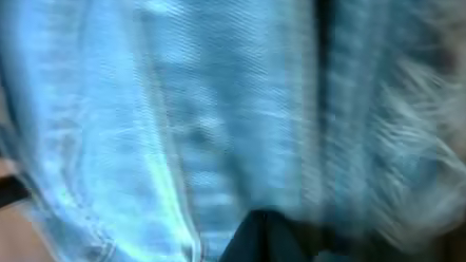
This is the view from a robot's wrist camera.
Measured at the fingertips, my distance to the denim at (x=191, y=76) is 55 mm.
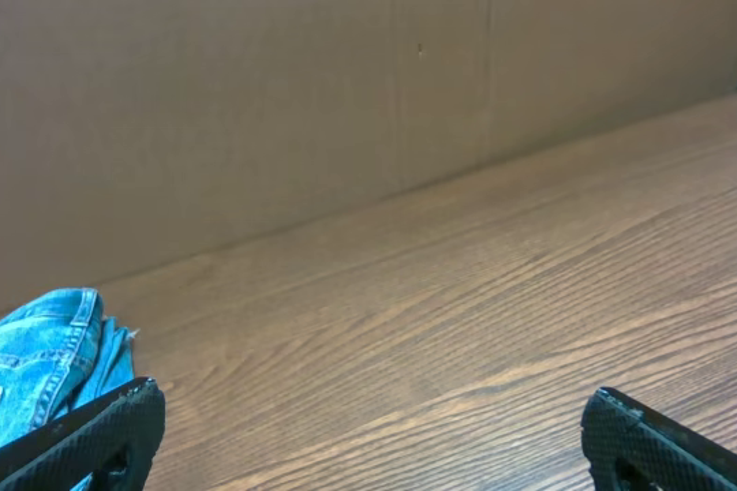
Measured at the fingertips, my distance to the denim at (x=45, y=360) is 360 mm.
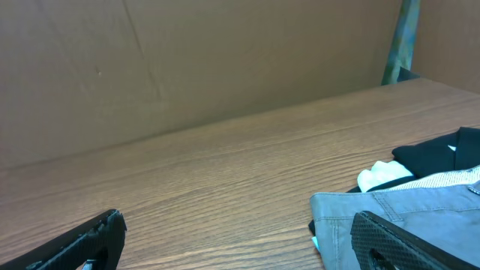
Measured at the fingertips, my distance to the grey trousers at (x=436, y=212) is 265 mm.
